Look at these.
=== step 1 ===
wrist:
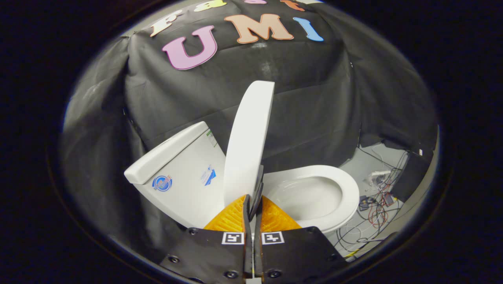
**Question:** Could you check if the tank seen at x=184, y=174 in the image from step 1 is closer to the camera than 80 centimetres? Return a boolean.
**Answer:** True

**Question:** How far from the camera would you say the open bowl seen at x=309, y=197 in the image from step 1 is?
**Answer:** 42.2 centimetres.

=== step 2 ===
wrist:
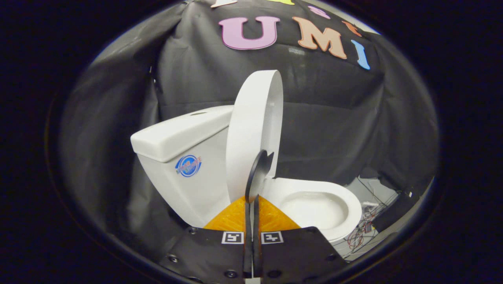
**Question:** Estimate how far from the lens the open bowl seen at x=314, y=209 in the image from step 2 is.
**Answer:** 41.3 centimetres.

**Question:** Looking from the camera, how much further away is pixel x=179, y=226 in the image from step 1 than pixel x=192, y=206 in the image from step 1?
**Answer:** 7.6 centimetres.

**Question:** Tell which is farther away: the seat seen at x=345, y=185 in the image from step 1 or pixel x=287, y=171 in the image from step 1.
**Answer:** Pixel x=287, y=171 in the image from step 1.

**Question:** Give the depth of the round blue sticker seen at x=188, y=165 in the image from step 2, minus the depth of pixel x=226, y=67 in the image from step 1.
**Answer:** -30.8 centimetres.

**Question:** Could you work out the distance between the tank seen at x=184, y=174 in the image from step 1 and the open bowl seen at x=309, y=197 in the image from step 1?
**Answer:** 43.6 centimetres.

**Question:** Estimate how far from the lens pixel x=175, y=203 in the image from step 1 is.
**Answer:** 24.2 centimetres.

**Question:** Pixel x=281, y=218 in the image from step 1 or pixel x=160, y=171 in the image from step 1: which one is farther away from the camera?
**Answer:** Pixel x=160, y=171 in the image from step 1.

